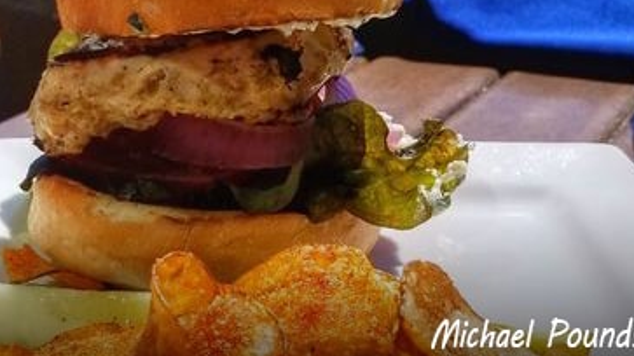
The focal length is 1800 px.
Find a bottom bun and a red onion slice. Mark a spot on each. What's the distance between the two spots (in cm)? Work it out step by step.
Bottom bun: pixel (165, 231), depth ≈ 54.1 cm
Red onion slice: pixel (229, 142), depth ≈ 54.3 cm
Difference across the image ≈ 3.3 cm
Depth difference = 54.3 - 54.1 = 0.2 cm
Total distance = √(difference across the image² + depth difference²) = √(3.3² + 0.2²) = 3.3 cm
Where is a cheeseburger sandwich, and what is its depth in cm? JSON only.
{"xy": [220, 77], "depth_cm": 53.6}
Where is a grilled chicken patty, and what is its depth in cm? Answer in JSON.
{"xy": [187, 84], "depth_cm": 53.7}
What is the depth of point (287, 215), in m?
0.549
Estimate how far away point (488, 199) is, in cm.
60.2
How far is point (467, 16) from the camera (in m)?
0.769
